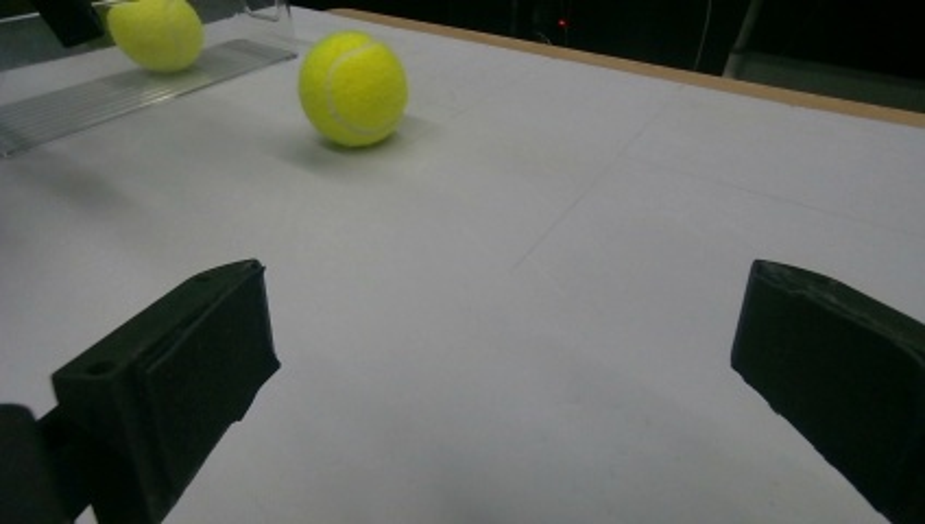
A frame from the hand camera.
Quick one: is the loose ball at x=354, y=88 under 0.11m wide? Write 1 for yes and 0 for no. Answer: 1
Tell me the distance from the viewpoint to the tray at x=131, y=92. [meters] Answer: Looks like 0.370m.
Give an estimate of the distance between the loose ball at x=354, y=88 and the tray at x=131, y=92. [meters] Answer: About 0.228m.
